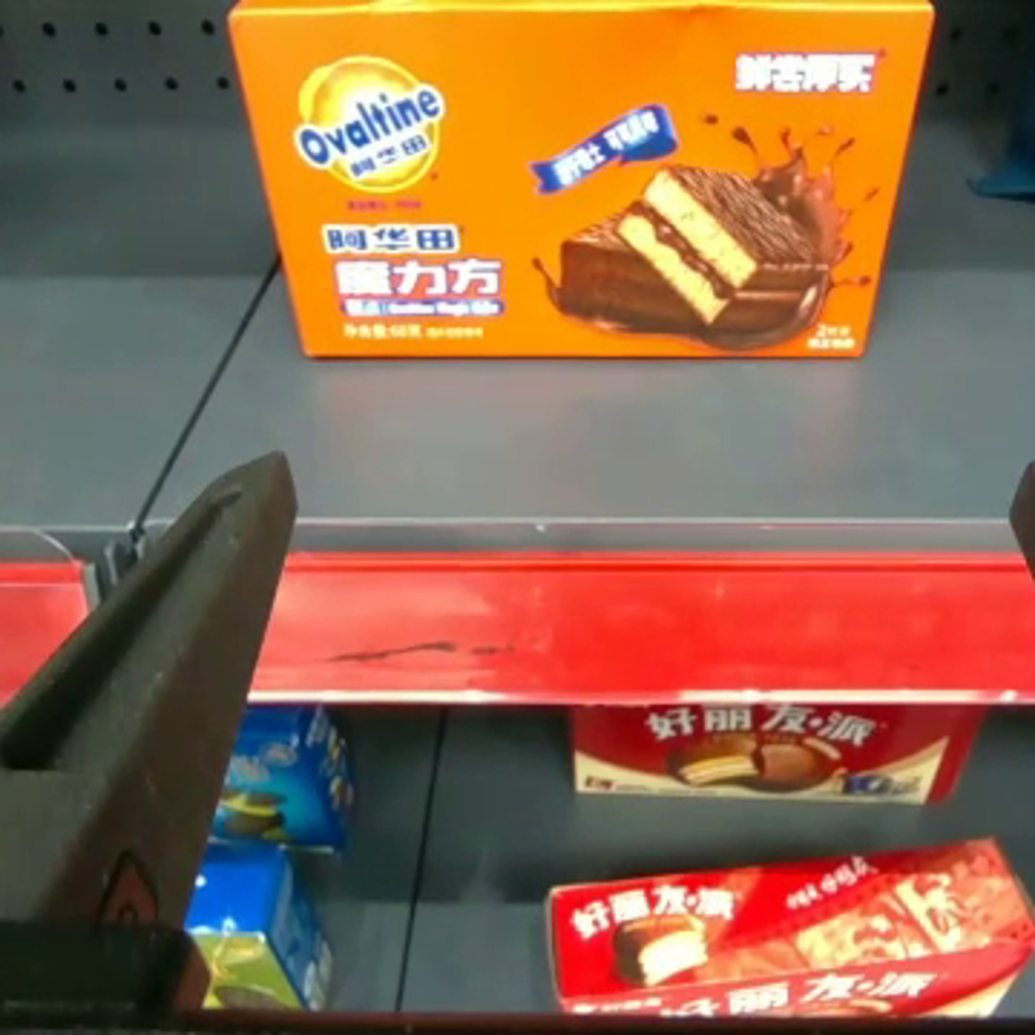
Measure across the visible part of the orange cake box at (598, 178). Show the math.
Actual size ≈ 18.5 cm
Opposite edges: (263, 178), (901, 178)
Size in pixels = 901 - 263 = 638 px
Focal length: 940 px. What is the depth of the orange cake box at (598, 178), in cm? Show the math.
Distance from the camera = focal length × actual size / size in pixels = 940 × 18.5 / 638 = 27.3 cm
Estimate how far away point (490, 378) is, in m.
0.295
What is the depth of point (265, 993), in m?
0.474
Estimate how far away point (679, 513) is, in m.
0.244
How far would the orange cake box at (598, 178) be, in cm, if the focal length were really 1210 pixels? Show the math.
Distance from the camera = focal length × actual size / size in pixels = 1210 × 18.5 / 638 = 35.1 cm
